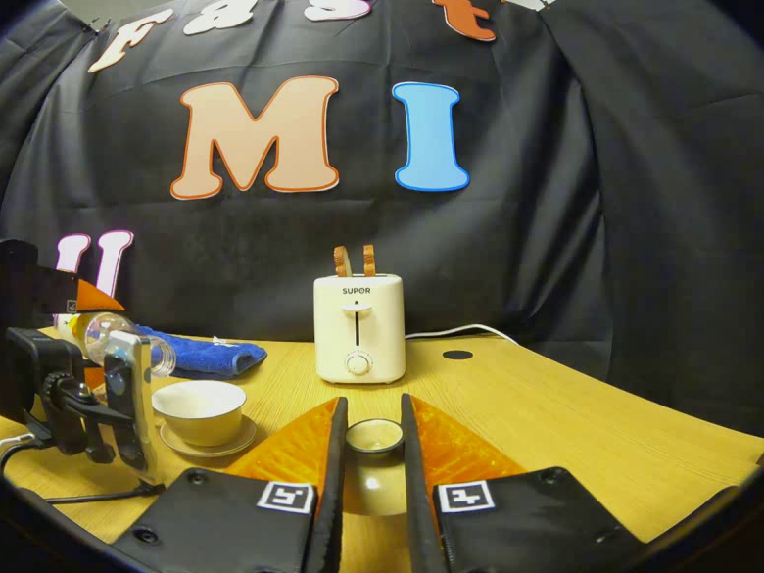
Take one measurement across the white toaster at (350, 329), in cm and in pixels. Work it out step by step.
True size ≈ 12.8 cm
Edges: (315, 330), (404, 328)
Size in the image = √((404 - 315)² + (330 - 328)²) = 89 px
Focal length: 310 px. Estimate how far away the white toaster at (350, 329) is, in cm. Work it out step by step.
Depth = focal length · true size / size in the image = 310 · 12.8 / 89 = 44.6 cm
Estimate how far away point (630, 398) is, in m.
0.267
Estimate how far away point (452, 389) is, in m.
0.400
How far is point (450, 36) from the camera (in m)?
0.716
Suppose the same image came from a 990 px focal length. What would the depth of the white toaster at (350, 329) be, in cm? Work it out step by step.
Depth = focal length · true size / size in the image = 990 · 12.8 / 89 = 142.4 cm
